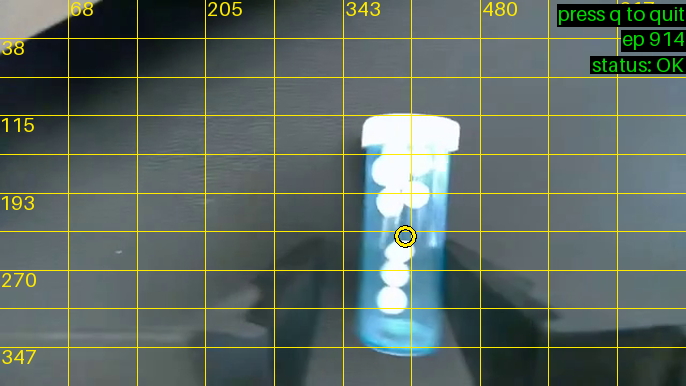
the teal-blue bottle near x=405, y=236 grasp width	22 millimeters.
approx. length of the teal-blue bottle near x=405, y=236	60 millimeters.
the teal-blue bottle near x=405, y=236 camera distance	88 millimeters.
